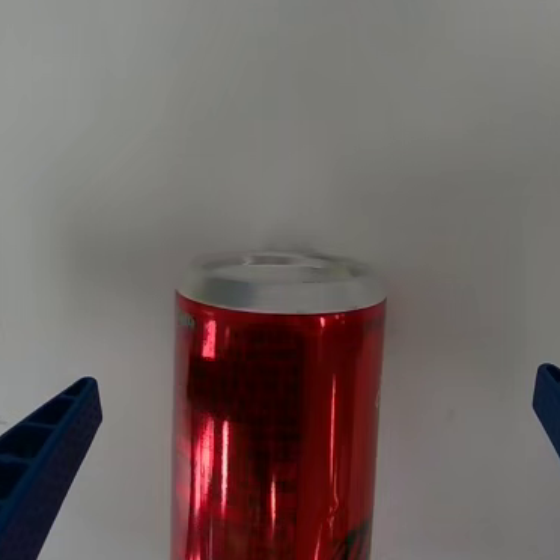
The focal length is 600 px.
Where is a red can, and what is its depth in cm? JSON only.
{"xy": [279, 486], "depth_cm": 12.8}
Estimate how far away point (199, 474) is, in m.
0.132
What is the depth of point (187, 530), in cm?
13.6
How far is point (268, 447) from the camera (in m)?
0.128
